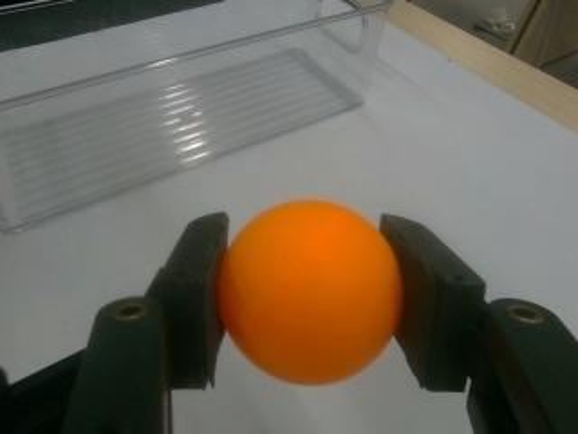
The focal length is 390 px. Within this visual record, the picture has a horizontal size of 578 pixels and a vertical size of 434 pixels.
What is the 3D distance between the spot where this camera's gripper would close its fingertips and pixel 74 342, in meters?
0.124

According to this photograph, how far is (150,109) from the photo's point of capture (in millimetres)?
275

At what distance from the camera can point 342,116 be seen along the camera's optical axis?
0.286m

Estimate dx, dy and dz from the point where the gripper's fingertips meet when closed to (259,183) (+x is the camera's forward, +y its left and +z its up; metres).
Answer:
(0.127, 0.021, 0.027)

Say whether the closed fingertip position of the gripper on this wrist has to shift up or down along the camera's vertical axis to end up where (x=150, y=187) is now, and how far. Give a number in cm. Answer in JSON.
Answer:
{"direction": "up", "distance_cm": 2.4}

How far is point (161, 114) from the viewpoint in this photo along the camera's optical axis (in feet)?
0.893

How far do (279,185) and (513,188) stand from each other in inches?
5.79

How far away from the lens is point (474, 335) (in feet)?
0.232

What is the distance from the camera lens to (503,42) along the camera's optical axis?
6.020ft

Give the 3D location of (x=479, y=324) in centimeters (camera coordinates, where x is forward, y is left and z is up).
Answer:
(7.1, -3.3, -1.9)

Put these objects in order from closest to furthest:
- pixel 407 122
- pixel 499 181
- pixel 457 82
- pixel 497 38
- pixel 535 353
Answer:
pixel 535 353 < pixel 499 181 < pixel 407 122 < pixel 457 82 < pixel 497 38

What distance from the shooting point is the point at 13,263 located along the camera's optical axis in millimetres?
193

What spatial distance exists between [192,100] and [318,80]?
0.100 metres

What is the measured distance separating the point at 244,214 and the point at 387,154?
10.7 centimetres

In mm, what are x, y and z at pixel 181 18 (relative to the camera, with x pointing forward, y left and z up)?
(269, 75, 138)

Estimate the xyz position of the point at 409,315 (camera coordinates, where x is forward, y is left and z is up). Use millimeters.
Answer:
(80, -24, -20)

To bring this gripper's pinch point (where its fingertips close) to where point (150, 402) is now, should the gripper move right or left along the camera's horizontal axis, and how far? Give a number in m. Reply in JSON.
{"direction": "left", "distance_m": 0.019}

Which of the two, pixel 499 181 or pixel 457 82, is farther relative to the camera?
pixel 457 82

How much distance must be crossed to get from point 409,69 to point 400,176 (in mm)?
130

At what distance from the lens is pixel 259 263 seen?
0.074m

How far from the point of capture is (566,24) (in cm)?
160.3

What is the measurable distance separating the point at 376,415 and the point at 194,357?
12.1 centimetres

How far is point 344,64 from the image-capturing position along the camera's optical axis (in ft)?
0.856

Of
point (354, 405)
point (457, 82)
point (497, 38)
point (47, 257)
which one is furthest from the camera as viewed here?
point (497, 38)

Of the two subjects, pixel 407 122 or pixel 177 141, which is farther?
pixel 407 122

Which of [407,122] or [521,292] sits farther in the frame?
[407,122]

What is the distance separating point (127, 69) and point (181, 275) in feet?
0.477
